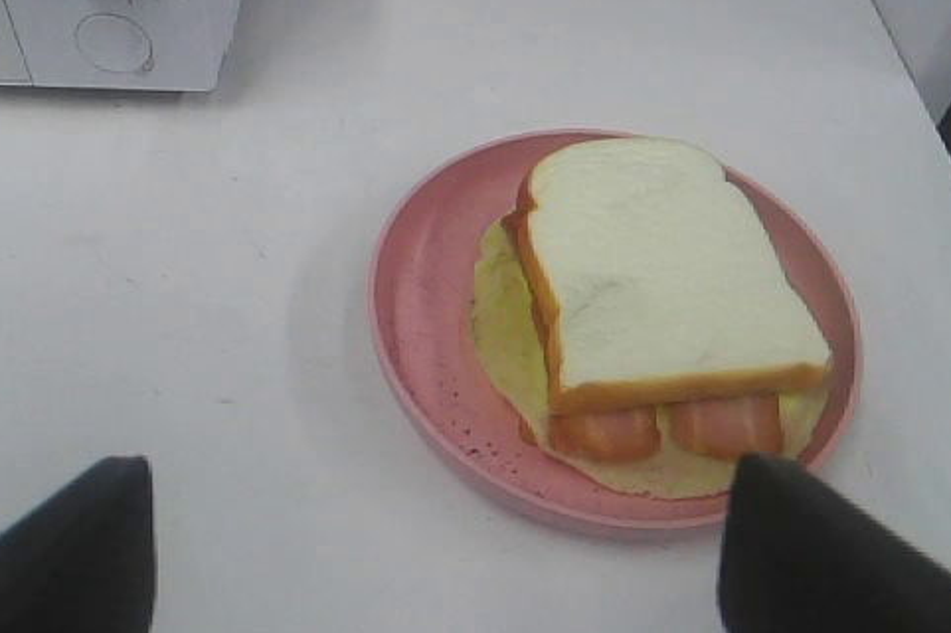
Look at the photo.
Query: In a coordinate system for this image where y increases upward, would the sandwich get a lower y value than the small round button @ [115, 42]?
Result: Yes
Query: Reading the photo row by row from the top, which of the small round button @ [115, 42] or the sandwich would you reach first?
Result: The small round button
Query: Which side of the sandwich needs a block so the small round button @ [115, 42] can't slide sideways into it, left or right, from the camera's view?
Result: Left
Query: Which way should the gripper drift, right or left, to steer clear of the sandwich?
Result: Left
